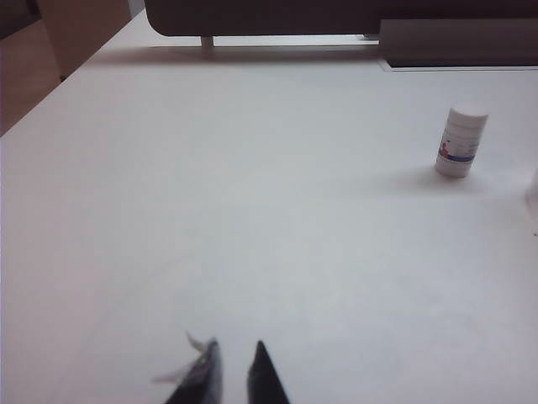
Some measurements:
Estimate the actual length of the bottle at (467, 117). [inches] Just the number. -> 2.6
